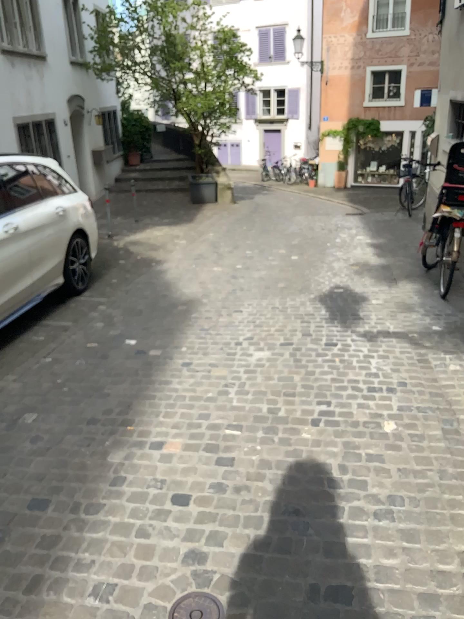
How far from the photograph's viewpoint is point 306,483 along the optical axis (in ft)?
7.76

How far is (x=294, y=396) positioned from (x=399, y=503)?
1051mm

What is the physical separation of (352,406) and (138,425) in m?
1.24

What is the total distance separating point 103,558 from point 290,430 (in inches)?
46.6

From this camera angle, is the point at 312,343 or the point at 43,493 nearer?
the point at 43,493

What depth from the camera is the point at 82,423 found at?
117 inches

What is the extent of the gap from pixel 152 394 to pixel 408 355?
1.81 m

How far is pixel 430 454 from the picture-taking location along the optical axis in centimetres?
253

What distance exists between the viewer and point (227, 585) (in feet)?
6.07

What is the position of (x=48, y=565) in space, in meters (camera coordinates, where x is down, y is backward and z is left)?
(1.00, -1.97, 0.69)

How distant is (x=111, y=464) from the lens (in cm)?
256

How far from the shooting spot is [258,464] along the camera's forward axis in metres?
2.53

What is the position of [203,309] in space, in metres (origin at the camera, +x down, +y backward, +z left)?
(0.06, -4.90, 0.26)

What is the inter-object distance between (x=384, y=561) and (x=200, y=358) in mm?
2128

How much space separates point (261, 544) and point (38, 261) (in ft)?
10.9

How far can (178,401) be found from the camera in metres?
3.18

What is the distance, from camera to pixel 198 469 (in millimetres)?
2508

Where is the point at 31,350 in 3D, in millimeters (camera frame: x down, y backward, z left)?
(377, -4082, 1571)

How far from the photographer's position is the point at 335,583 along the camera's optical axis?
6.00ft
